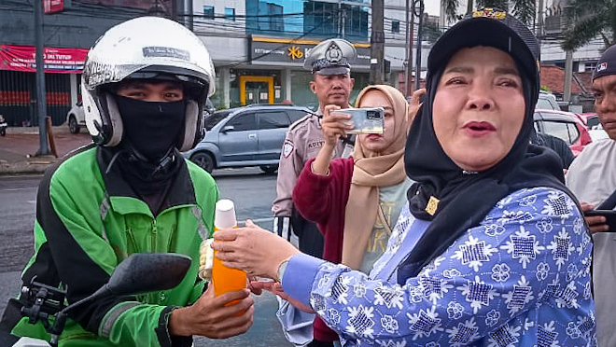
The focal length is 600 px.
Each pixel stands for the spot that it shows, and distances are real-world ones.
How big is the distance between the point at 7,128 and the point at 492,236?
25.2 metres

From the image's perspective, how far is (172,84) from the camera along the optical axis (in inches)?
78.6

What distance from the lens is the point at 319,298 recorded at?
4.45 feet

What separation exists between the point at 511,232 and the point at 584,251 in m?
0.19

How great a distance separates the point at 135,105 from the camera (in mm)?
1949

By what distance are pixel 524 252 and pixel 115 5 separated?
27.8 m

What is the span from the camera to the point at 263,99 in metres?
33.4

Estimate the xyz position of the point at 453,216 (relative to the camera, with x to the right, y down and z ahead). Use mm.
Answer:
(321, 96, 1334)

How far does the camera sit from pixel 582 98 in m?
36.4

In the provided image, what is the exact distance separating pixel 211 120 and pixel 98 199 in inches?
494

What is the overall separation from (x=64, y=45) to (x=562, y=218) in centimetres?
2632

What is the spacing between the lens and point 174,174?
6.70 feet

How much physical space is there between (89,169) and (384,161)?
1.53 meters

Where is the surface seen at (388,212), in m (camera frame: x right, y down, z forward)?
(0.39, 0.19, 2.92)

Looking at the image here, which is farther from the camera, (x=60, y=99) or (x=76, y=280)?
(x=60, y=99)

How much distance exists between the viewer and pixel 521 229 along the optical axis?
1.26 meters

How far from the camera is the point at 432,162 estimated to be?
5.02 ft

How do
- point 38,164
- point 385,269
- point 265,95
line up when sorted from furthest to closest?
point 265,95 > point 38,164 > point 385,269

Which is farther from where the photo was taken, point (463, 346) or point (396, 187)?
point (396, 187)

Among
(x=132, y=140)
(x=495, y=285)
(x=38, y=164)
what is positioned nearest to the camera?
(x=495, y=285)

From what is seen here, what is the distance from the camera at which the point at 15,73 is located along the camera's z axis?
78.1ft

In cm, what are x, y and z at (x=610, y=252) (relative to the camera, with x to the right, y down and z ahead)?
(121, 31, 240)

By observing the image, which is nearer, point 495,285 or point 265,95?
point 495,285
